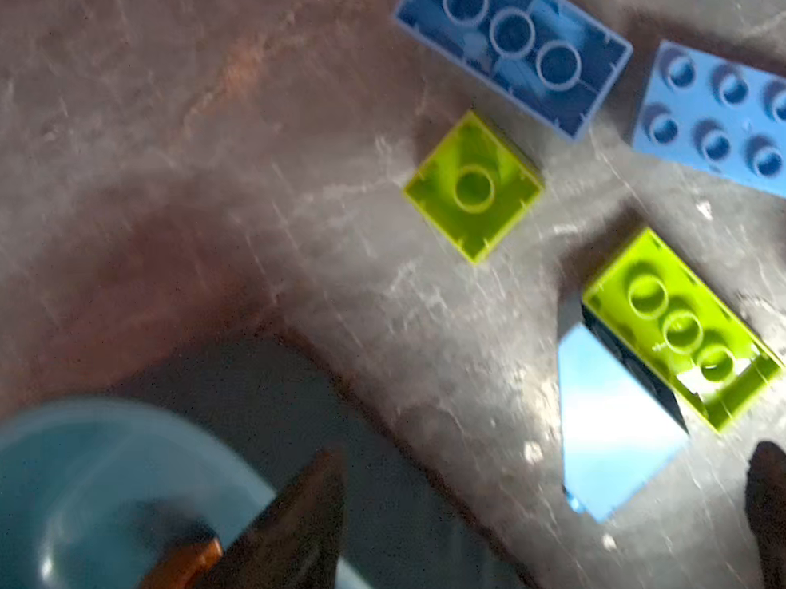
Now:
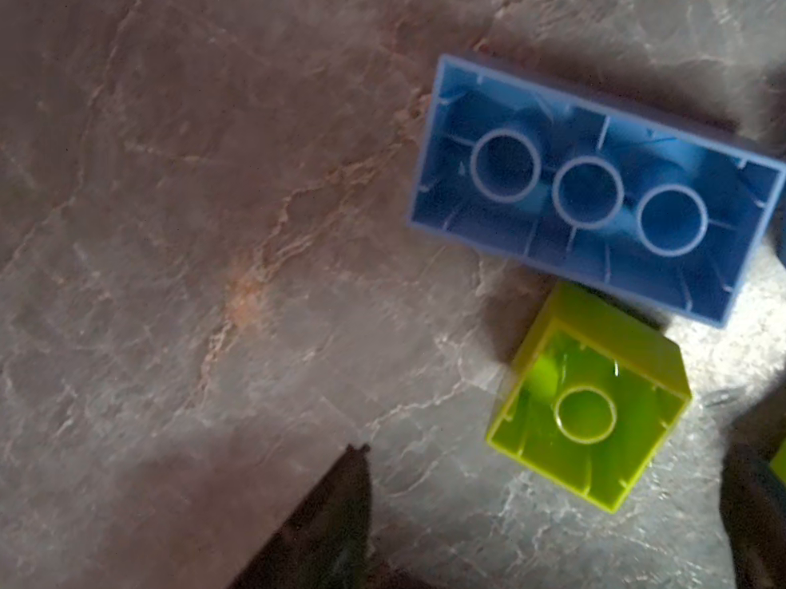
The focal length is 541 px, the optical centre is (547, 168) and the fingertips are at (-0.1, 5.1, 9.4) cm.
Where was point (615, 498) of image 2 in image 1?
[477, 253]
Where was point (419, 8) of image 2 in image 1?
out of view
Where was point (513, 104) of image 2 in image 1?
out of view
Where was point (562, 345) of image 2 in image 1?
[470, 130]
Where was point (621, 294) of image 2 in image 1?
[517, 109]
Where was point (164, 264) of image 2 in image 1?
[184, 27]
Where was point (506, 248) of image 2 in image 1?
[451, 54]
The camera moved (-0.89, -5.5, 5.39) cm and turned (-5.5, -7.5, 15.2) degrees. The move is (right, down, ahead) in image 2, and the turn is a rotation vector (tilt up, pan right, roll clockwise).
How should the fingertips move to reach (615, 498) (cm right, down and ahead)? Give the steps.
Same point in image 1: (477, 253)
Lens distortion: small
Without the rotation = (477, 253) rotated by (5.5, 7.5, -15.2) degrees = (565, 206)
Disparity in y = 206 - 498 = -292 px
Pixels from centre = 206 - 168 = 38 px
Depth = (focal length · move down - pixels from centre · move ahead) / disparity = (541 · (-5.5) - 38 · 5.39) / (-292) = (-2975.5 - 204.82) / (-292) = -3180.32 / (-292) = 10.9 cm
Right of the camera ≈ 1.4 cm
Down from the camera ≈ 6.2 cm
Offset = (right, down, depth) - fingertips = (1.4, 6.2, 10.9) - (-0.1, 5.1, 9.4) = (1.5, 1.1, 1.5) cm
Would closing now pinch that exact spot? maybe
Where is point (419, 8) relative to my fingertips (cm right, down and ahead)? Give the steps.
Same point in image 1: out of view, so can't triangulate
Depth by eye ≈ 11.7 cm
Right of the camera ≈ -2.8 cm
Down from the camera ≈ -3.3 cm
Offset = (right, down, depth) - fingertips = (-2.8, -3.3, 11.7) - (-0.1, 5.1, 9.4) = (-2.7, -8.4, 2.3) cm
Would closing now pinch that exact spot? no
